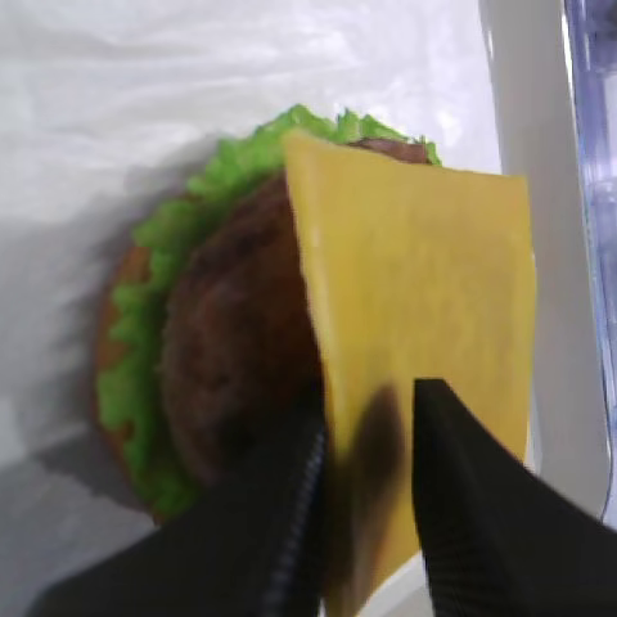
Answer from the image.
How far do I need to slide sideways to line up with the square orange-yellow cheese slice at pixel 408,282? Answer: 0.6 cm right
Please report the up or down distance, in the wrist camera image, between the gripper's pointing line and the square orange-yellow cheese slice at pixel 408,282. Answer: 2.5 cm up
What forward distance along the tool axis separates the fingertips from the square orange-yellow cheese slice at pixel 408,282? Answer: ~1.1 cm
